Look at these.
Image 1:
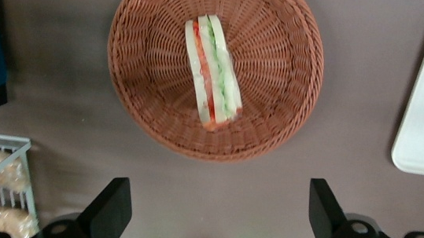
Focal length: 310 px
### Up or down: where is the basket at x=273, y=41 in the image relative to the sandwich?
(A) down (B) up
B

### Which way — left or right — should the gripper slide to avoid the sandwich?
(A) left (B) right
B

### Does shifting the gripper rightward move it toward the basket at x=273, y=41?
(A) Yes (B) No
A

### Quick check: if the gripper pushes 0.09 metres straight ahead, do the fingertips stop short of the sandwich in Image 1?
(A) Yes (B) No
A

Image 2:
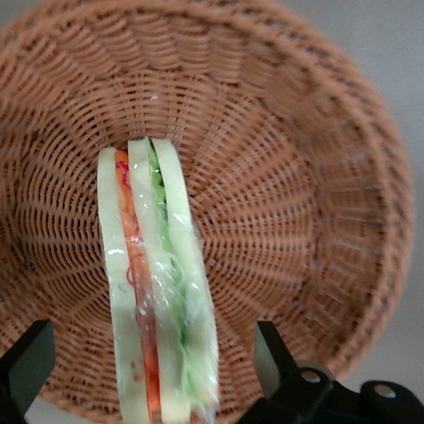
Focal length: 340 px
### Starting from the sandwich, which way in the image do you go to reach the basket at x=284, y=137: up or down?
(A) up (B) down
A

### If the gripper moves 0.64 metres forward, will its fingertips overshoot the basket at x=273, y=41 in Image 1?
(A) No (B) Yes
B

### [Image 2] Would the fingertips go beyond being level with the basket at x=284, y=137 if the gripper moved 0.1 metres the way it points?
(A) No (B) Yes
B

